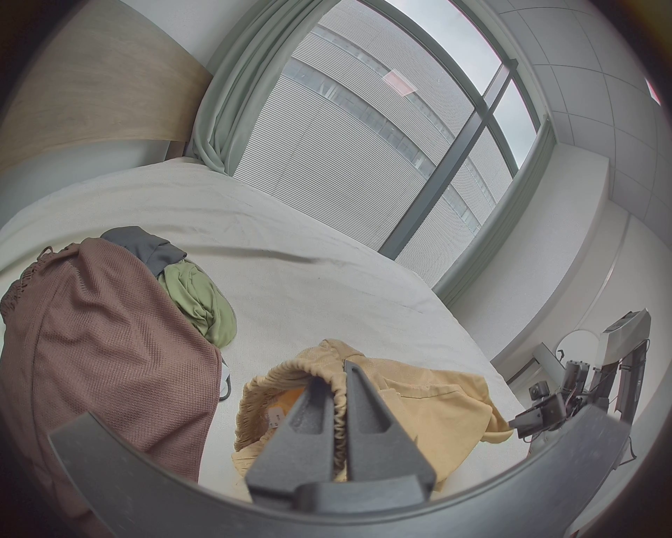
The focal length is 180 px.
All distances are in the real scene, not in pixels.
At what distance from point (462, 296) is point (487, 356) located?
2.372 ft

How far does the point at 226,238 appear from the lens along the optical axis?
16.15 inches

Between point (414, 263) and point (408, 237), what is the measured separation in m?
0.311

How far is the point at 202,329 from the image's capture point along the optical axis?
0.195m

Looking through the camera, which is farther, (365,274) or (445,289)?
(445,289)

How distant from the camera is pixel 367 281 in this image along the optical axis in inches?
28.15

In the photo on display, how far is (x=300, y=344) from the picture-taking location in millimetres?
298

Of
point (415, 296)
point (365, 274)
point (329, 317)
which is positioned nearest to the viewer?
point (329, 317)

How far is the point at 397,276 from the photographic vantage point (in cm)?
109.2

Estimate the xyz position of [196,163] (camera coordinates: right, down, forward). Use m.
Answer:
(-0.714, -0.549, 0.711)

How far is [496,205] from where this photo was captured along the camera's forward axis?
1384mm

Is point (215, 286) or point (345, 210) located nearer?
point (215, 286)

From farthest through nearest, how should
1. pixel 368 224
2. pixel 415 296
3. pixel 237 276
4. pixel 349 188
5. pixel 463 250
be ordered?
pixel 463 250, pixel 368 224, pixel 349 188, pixel 415 296, pixel 237 276

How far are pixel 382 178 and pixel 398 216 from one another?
36.2cm

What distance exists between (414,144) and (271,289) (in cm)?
145.2

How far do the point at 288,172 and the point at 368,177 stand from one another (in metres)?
0.559

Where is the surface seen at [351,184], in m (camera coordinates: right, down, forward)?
(0.121, -0.605, 1.214)

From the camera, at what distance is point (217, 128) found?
0.679m

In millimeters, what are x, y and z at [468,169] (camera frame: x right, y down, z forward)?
(1146, -860, 1211)

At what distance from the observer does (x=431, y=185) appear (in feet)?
4.214

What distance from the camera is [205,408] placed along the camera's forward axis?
130mm

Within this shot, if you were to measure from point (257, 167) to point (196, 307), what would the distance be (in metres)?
1.094

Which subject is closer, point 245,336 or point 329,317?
point 245,336
